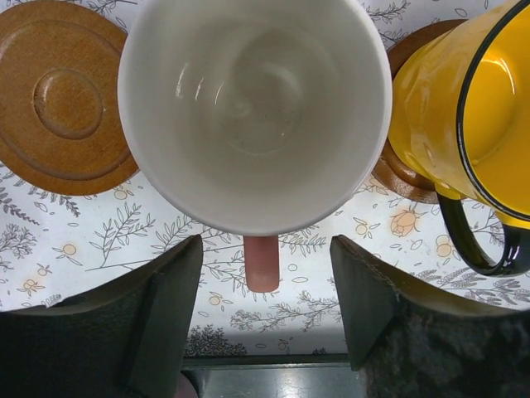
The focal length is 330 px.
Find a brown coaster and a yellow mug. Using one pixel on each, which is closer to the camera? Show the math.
Brown coaster: at (63, 143), depth ≈ 19.6 cm
Yellow mug: at (460, 122), depth ≈ 11.6 cm
Compare the depths: 11.6 < 19.6
Closer: yellow mug
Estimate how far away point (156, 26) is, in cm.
9.1
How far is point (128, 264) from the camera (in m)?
0.227
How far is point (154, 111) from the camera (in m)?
0.104
